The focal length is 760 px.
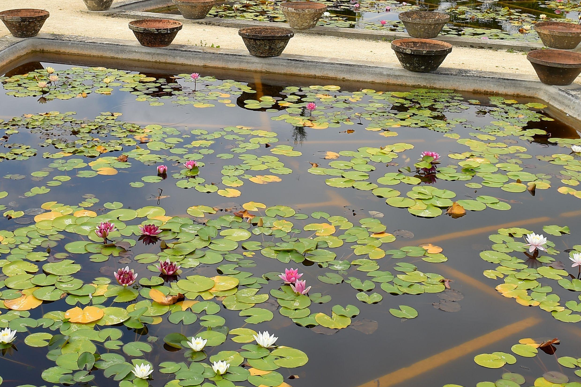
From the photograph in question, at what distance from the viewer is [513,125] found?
218 inches

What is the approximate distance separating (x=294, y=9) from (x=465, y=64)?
5.89 ft

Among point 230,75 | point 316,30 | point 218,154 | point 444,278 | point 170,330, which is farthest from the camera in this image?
point 316,30

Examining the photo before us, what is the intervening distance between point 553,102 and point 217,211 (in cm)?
321

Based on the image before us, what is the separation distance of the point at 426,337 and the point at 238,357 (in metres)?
0.77

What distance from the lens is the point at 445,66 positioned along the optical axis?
648cm

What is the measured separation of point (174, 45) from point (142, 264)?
370 centimetres

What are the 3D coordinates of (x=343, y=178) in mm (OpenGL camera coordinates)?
(298, 88, -4462)

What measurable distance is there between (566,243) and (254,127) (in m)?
2.14

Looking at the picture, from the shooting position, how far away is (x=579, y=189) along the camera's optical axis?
181 inches

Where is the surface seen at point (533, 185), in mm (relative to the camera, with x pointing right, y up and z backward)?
(1375, 55, -4571)

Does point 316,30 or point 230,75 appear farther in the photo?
point 316,30

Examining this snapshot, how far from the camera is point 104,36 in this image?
271 inches

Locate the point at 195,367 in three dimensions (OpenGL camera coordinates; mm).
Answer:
(-347, -630, -2759)

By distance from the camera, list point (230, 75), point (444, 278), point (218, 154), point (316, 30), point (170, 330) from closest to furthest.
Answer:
point (170, 330) → point (444, 278) → point (218, 154) → point (230, 75) → point (316, 30)

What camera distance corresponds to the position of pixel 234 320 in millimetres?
3091

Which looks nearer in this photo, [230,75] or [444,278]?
[444,278]

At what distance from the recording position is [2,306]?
301 cm

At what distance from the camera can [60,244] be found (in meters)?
3.50

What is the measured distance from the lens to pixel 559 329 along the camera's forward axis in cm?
327

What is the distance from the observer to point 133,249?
352cm

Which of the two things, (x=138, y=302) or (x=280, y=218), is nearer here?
(x=138, y=302)

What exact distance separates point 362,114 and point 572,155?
1.39 m
